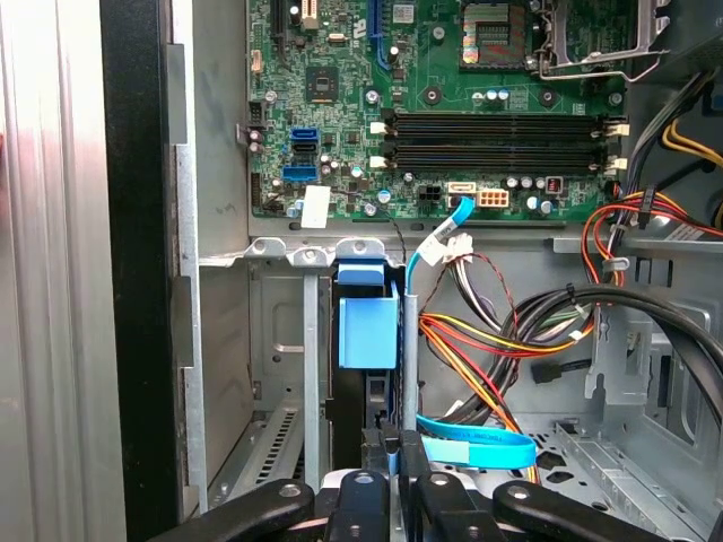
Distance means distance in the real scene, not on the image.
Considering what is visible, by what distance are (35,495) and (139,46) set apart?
363 mm

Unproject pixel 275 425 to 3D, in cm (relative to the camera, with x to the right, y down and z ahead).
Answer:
(-5.5, 9.5, 28.6)

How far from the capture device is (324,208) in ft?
0.781

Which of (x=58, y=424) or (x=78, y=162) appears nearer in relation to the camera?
(x=78, y=162)

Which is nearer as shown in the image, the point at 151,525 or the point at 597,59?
the point at 151,525

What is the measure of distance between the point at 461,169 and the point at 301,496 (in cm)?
23.7

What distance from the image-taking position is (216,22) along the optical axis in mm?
237

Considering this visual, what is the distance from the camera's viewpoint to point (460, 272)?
291 millimetres

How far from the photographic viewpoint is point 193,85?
0.485 ft

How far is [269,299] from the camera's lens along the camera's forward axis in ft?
1.047

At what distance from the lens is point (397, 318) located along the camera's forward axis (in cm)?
16.8

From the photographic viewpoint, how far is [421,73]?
11.31 inches

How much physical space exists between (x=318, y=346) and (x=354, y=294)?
2.5cm

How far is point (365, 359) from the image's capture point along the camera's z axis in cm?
16.4

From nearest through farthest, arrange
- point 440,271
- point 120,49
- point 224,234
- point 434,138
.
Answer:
point 120,49, point 224,234, point 434,138, point 440,271

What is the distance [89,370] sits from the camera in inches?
13.05

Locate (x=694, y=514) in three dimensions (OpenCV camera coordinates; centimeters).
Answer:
(16.8, 12.0, 22.3)

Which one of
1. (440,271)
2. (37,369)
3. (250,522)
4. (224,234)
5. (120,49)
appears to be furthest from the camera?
(37,369)

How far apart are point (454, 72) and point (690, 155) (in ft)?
0.553

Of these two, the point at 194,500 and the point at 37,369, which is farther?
the point at 37,369

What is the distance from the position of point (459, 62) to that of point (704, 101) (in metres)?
0.167

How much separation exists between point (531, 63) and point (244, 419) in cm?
29.3

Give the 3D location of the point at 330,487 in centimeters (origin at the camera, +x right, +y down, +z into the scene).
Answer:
(-0.8, 5.4, 11.4)
